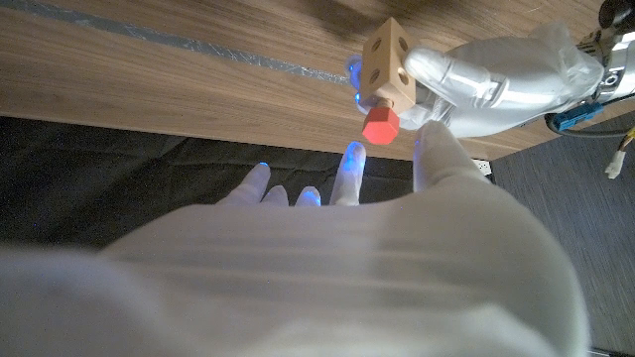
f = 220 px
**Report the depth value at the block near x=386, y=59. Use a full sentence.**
The distance from the camera to the block near x=386, y=59 is 15.9 centimeters.

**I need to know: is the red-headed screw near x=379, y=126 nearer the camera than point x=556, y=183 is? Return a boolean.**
True

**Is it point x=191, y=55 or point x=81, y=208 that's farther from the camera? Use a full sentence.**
In terms of distance to the camera, between point x=191, y=55 and point x=81, y=208 the larger belongs to point x=81, y=208.

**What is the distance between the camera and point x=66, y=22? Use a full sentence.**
Measured from the camera, point x=66, y=22 is 24.6 centimeters away.

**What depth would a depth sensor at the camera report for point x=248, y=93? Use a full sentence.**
The depth at point x=248, y=93 is 37.9 centimeters.

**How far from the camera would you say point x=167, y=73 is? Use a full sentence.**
The distance from the camera to point x=167, y=73 is 32.4 centimeters.

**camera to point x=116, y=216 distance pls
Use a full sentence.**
Point x=116, y=216 sits 42.2 centimeters from the camera.

